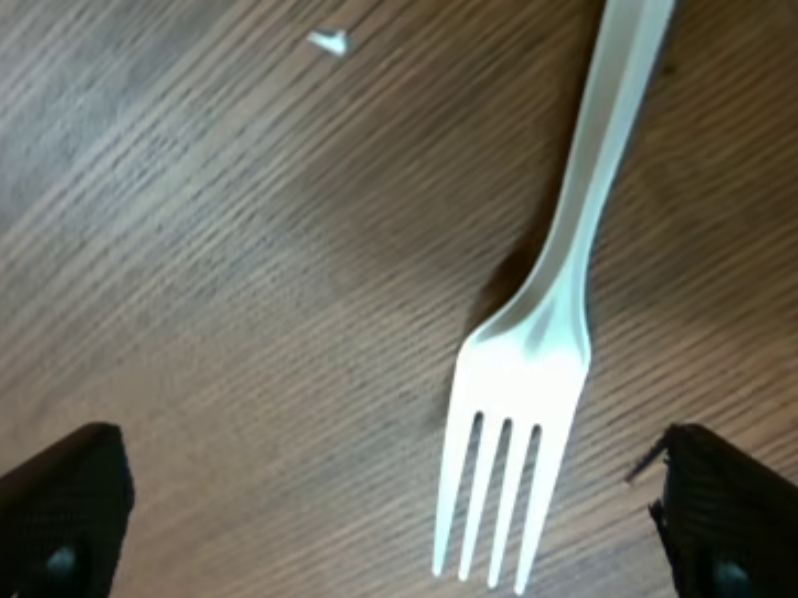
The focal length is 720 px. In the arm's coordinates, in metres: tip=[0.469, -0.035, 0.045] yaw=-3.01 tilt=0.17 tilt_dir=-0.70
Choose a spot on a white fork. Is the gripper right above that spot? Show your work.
White fork: pixel (523, 358)
Going straight down, the gripper lands at: (426, 282)
Error right in the image ≈ 0.020 m
Error up in the image ≈ -0.015 m
Image right, in the arm's axes = (cos(yaw), sin(yaw)) = (cos(-3.01), sin(-3.01)) = (-0.991, -0.131)
Image up, in the arm's axes = (-sin(yaw), cos(yaw)) = (0.131, -0.991)
Move = error right * image right + error up * image up = 0.020 * (-0.991, -0.131) + (-0.015) * (0.131, -0.991) = (-0.022, 0.012) m
Goal = tip + move = (0.469, -0.035) + (-0.022, 0.012) = (0.447, -0.023) m
Distance to move = sqrt((-0.022)^2 + 0.012^2) = 0.025 m
Lined up (within 0.02 m)? 0.025 >= 0.02, so no
